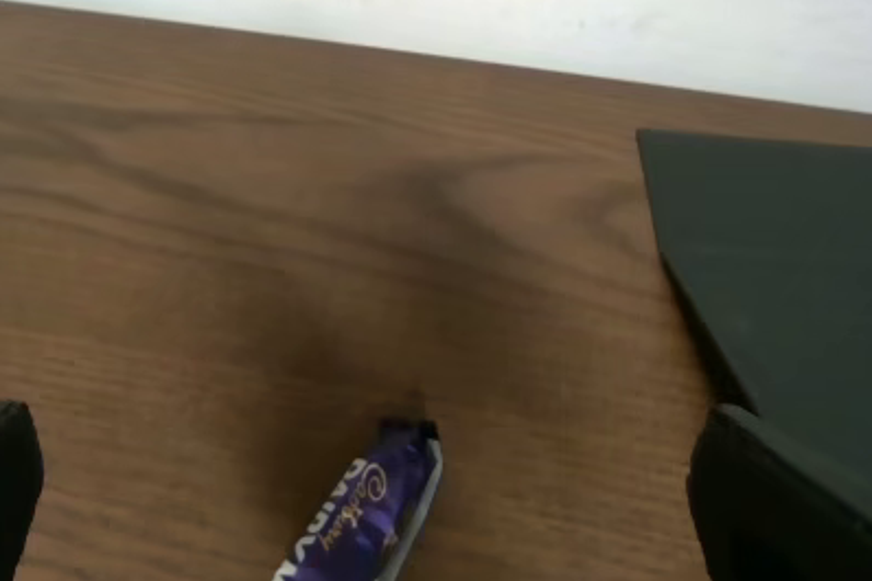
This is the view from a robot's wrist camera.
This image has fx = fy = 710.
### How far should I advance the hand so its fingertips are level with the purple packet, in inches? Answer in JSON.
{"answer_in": 3.8}

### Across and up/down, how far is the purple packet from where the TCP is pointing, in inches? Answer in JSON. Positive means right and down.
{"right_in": 0.1, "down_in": 5.5}

